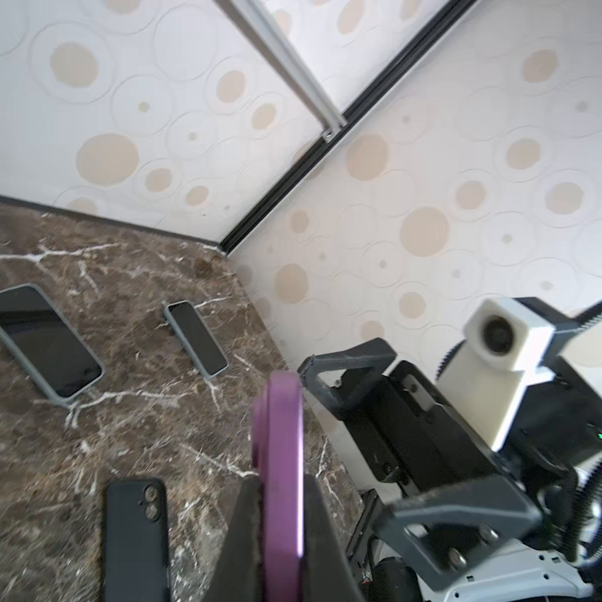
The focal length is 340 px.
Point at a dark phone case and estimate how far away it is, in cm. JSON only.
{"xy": [137, 536], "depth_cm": 37.9}
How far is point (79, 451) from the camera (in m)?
0.39
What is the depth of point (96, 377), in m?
0.45
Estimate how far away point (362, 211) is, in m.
0.83
